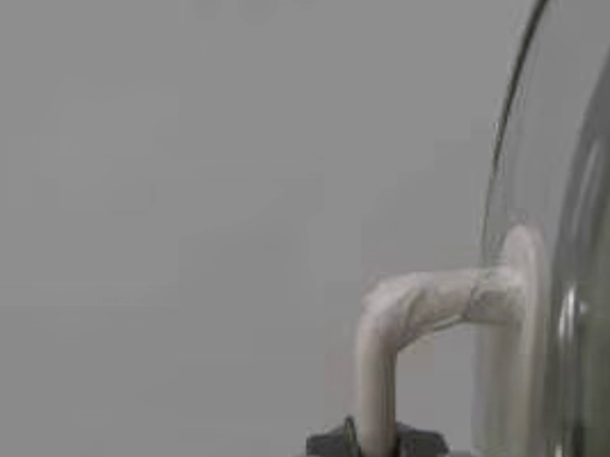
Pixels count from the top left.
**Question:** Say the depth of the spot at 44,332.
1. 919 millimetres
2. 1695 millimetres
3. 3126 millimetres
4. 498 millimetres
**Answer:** 4

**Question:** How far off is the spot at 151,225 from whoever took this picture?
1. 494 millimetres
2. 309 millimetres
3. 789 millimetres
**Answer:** 1

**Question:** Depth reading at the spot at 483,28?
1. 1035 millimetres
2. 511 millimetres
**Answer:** 2

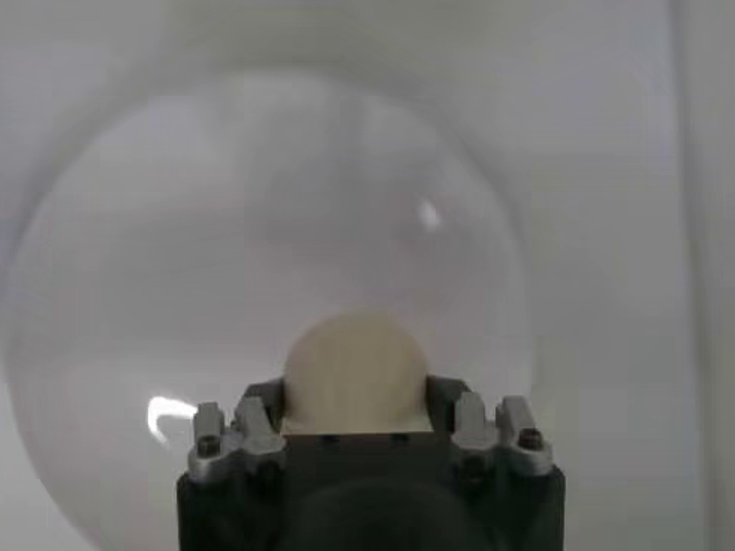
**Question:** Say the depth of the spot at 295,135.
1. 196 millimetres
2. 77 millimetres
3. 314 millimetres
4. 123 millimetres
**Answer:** 3

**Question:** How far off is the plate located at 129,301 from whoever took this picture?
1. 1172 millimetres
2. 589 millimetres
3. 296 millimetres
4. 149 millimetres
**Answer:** 3

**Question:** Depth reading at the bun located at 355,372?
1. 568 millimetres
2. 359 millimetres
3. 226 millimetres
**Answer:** 3

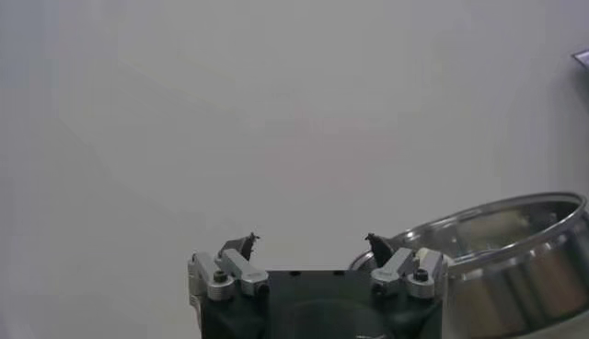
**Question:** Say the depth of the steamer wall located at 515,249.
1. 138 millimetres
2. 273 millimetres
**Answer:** 2

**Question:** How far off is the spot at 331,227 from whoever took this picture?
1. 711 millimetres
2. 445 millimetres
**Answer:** 1

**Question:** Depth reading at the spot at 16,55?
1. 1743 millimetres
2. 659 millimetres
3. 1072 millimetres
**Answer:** 2

